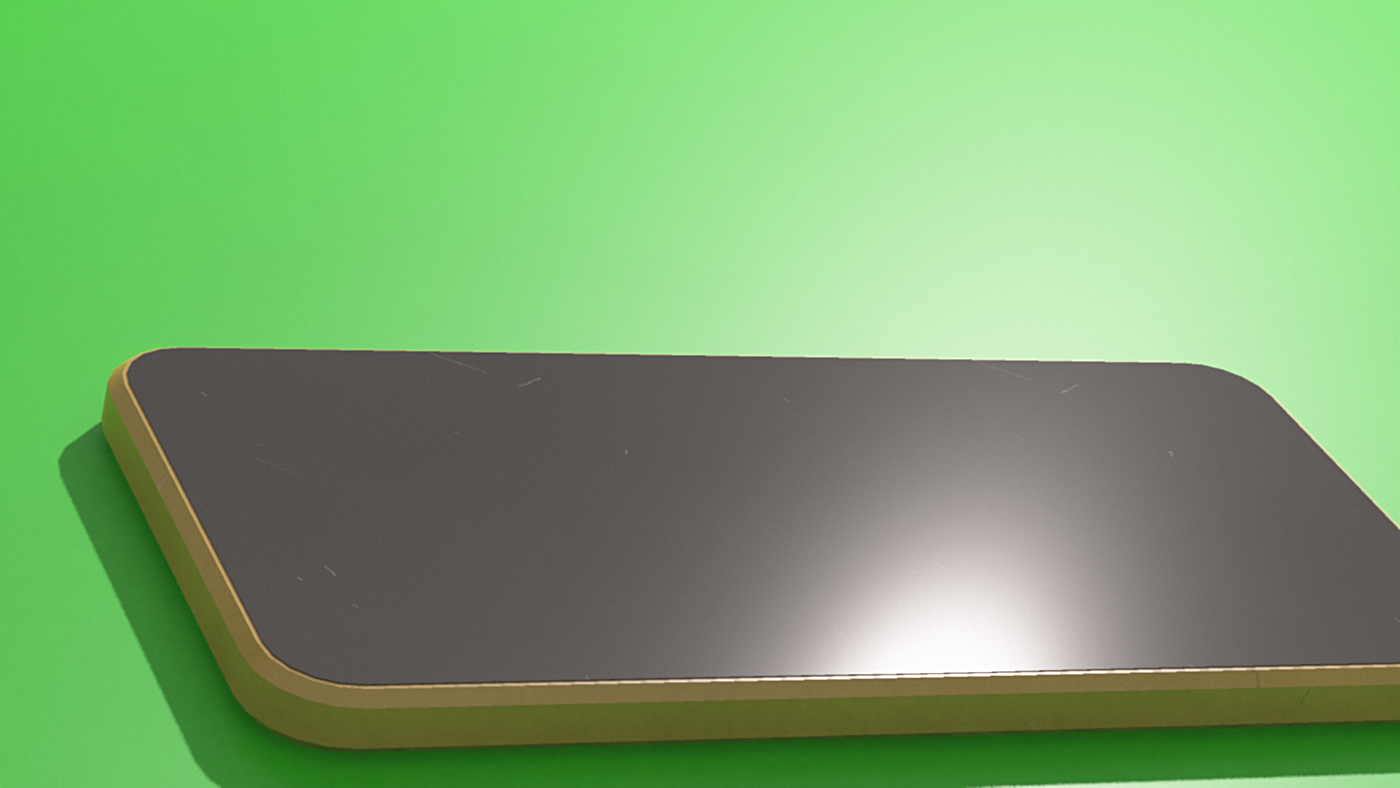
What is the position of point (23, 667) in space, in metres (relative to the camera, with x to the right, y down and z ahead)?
(-0.071, 0.029, 0.434)

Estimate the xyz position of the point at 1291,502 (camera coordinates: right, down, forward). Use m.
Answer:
(0.074, 0.014, 0.515)

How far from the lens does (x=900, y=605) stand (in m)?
0.470

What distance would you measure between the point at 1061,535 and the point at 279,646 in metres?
0.107

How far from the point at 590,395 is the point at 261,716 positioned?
0.083 m

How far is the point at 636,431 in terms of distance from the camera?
49.4cm

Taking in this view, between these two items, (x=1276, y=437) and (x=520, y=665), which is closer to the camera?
(x=520, y=665)

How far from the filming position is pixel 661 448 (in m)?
0.491

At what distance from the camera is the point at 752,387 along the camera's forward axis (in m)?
0.511

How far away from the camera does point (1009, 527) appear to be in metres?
0.493

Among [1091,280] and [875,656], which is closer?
[875,656]

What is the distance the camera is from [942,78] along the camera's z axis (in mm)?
640

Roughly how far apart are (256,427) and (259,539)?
26 millimetres

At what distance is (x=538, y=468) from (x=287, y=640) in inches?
2.16

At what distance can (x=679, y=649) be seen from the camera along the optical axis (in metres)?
0.450

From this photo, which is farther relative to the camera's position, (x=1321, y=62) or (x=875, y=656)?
(x=1321, y=62)

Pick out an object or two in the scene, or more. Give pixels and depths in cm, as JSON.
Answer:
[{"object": "phone", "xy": [753, 546], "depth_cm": 47.5}]

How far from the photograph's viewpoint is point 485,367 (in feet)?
1.641
